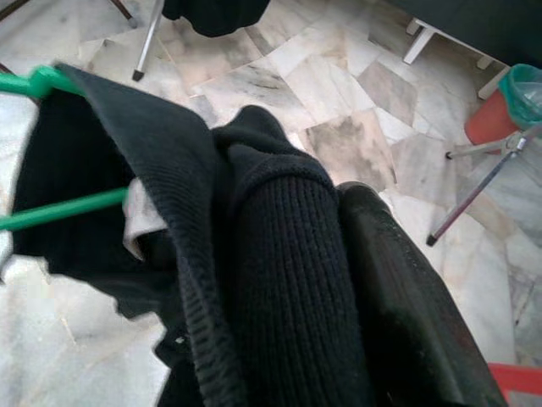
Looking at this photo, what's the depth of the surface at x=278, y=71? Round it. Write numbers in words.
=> one hundred thirty-one centimetres
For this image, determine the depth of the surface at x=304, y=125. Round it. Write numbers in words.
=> one hundred twenty-one centimetres
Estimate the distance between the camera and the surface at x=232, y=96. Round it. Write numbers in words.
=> one hundred eighteen centimetres
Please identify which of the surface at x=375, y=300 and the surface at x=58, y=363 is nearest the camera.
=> the surface at x=375, y=300
